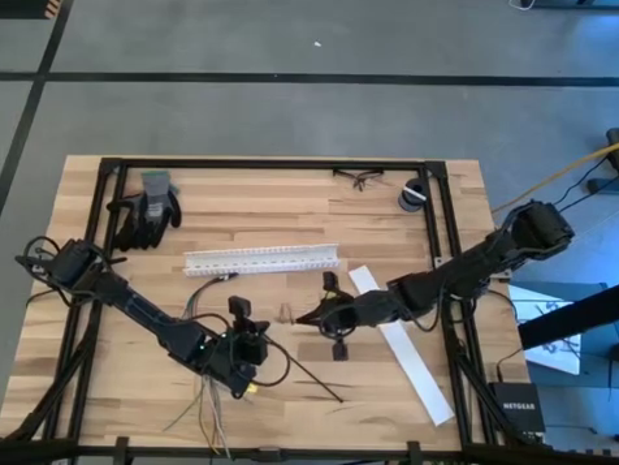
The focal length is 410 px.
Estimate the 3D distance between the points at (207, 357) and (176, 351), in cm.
6.4
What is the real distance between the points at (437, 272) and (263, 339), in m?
0.362
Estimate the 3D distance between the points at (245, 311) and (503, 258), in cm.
48.9
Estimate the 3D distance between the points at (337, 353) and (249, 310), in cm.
19.8
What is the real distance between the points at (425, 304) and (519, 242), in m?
0.197
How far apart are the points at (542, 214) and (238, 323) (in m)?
0.602
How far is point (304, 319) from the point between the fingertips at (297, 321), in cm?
1.8
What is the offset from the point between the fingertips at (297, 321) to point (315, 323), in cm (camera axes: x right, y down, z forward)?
3.6, -0.1, -3.0
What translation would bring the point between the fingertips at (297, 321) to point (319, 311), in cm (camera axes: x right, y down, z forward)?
4.4, -2.6, -3.1
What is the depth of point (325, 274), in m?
0.869
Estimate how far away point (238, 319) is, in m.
0.882
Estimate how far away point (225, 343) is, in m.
0.842
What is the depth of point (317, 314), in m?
0.867
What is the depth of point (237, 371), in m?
0.761
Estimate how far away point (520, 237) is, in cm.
73.5
